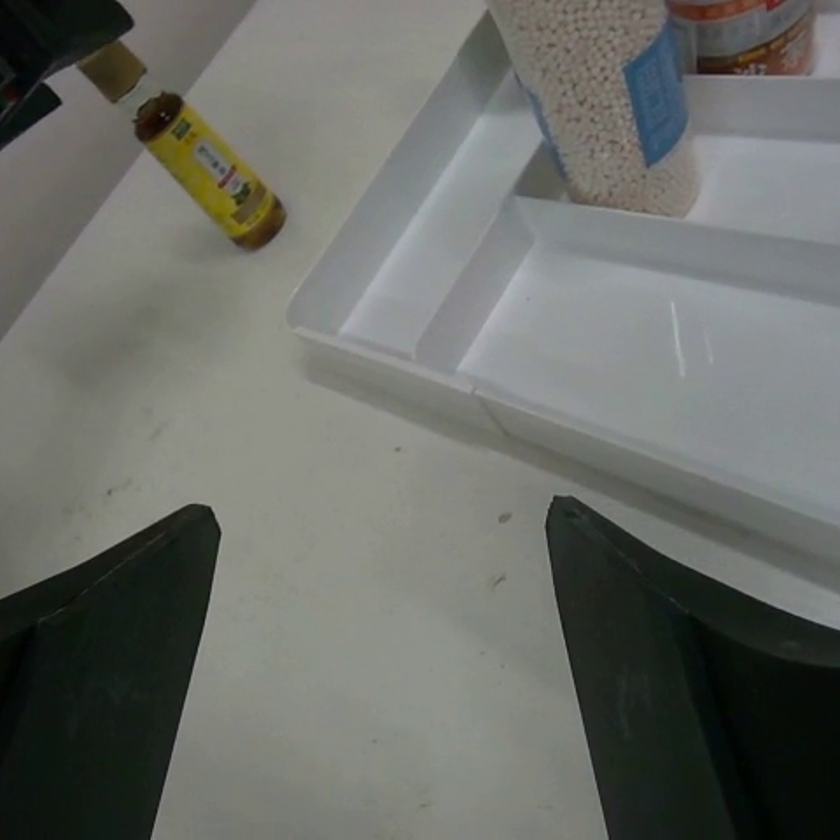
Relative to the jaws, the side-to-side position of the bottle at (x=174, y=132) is 5 inches left.
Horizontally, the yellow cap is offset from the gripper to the left.
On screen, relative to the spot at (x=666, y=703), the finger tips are higher.
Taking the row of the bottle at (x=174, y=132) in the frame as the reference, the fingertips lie below it.
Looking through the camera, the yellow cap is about 15 inches away.
